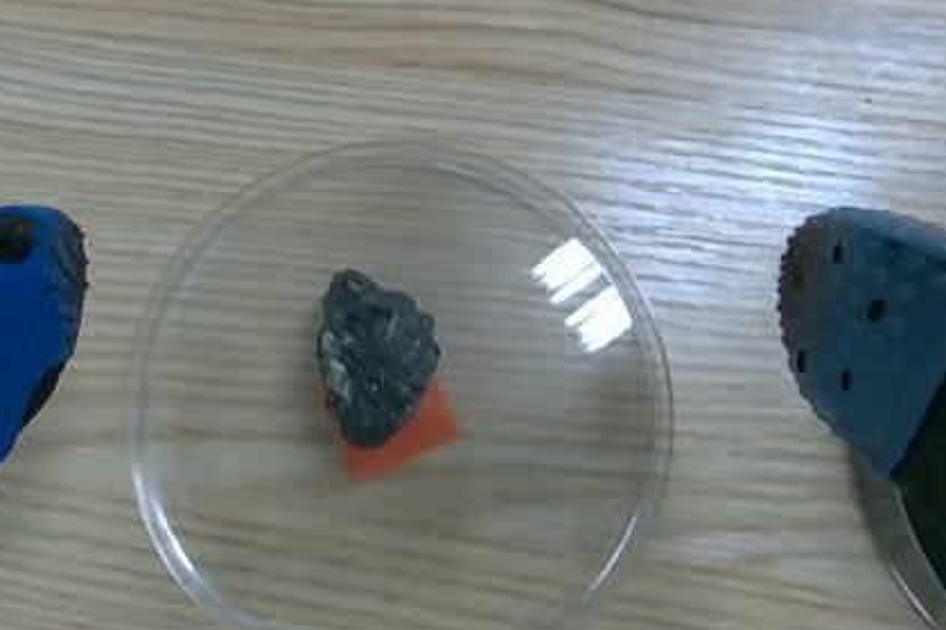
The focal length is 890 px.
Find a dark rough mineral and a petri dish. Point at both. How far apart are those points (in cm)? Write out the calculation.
Dark rough mineral: at (380, 353), depth ≈ 15.1 cm
Petri dish: at (425, 576), depth ≈ 15.6 cm
Gap across the image ≈ 4.1 cm
Depth gap = 15.6 − 15.1 = 0.5 cm
Straight-line distance = √(gap across the image² + depth gap²) = √(4.1² + 0.5²) = 4.1 cm
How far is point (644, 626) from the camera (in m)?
0.15
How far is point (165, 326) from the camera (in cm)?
17.0
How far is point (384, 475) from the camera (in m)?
0.16
